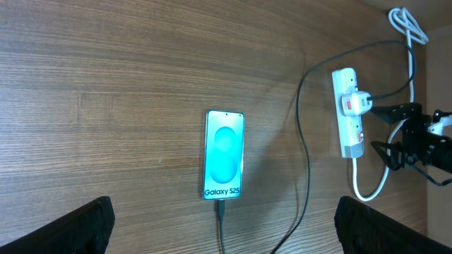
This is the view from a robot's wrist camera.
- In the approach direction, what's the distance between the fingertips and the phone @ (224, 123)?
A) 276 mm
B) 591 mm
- A
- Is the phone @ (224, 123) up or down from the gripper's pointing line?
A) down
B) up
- A
